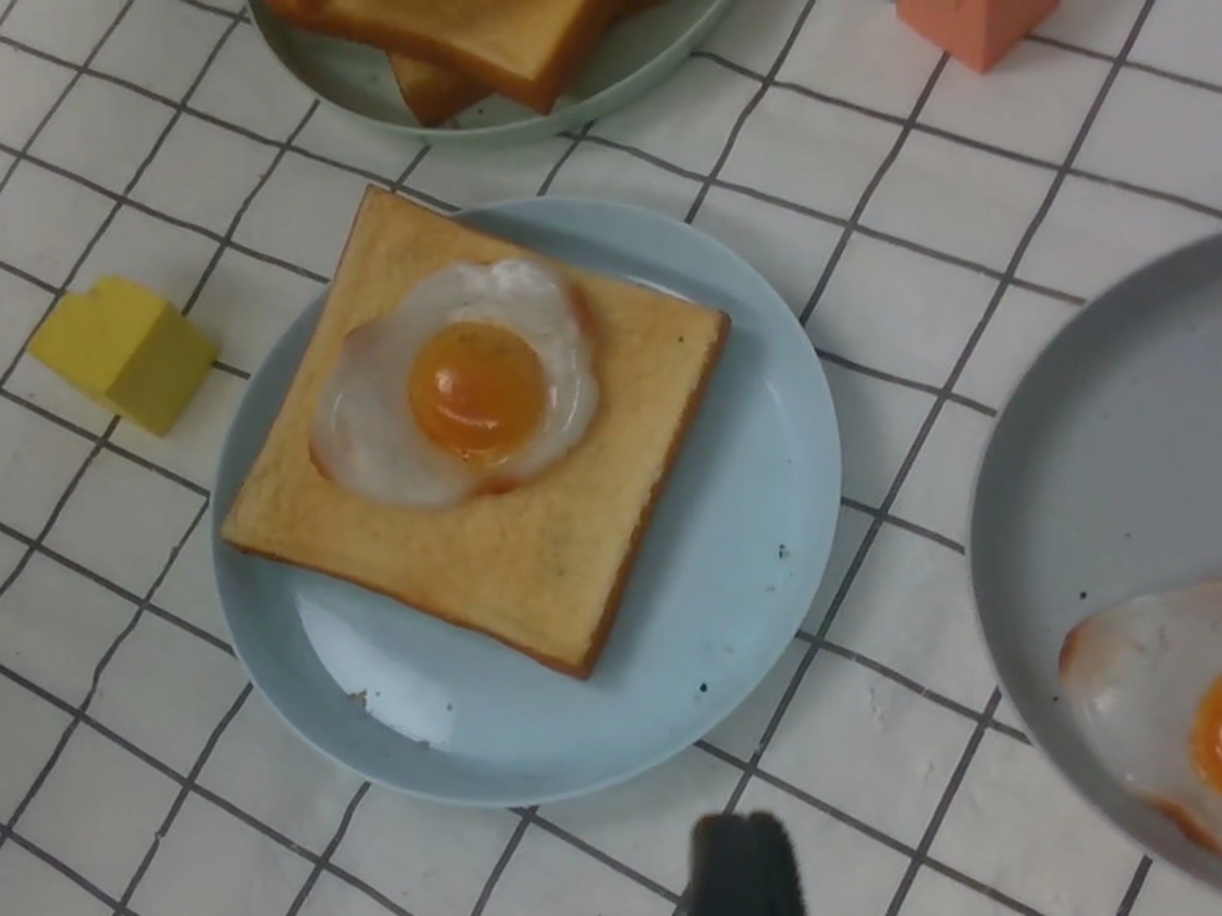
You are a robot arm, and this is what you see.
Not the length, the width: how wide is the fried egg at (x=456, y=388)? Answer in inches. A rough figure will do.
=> approx. 3 inches
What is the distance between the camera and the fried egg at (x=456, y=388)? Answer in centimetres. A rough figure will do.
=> approx. 40 centimetres
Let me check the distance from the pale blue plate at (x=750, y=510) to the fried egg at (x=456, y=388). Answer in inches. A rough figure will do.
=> approx. 4 inches
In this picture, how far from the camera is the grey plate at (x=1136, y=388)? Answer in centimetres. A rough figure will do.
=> approx. 39 centimetres
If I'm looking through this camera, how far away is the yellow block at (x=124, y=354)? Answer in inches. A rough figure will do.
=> approx. 17 inches
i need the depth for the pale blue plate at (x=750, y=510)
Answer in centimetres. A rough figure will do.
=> approx. 41 centimetres
